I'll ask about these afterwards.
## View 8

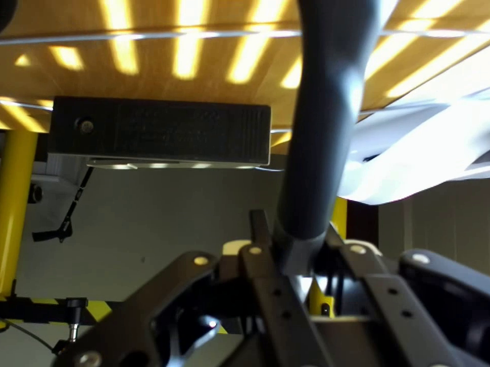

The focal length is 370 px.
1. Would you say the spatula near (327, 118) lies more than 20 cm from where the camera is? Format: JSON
{"estimate": false}
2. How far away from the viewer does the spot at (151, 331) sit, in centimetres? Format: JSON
{"estimate_cm": 8.9}
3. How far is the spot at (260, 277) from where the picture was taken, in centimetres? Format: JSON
{"estimate_cm": 10.4}
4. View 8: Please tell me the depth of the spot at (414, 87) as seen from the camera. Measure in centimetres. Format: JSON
{"estimate_cm": 21.0}
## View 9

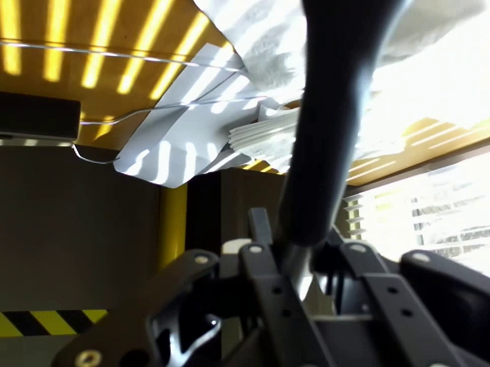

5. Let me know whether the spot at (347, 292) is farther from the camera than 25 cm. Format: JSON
{"estimate": false}
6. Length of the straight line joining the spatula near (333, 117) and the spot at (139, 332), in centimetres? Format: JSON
{"estimate_cm": 7.2}
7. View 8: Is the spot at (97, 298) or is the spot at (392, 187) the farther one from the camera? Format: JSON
{"estimate": "spot at (97, 298)"}
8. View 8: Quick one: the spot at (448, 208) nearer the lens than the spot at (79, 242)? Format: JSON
{"estimate": true}
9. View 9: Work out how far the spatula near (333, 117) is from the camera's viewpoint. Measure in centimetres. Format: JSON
{"estimate_cm": 9.7}
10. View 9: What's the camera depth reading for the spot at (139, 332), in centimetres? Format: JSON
{"estimate_cm": 8.7}
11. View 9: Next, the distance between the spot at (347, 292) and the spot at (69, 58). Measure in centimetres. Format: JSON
{"estimate_cm": 27.3}
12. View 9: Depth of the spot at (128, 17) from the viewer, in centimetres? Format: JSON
{"estimate_cm": 25.0}
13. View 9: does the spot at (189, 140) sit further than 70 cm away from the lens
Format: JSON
{"estimate": false}
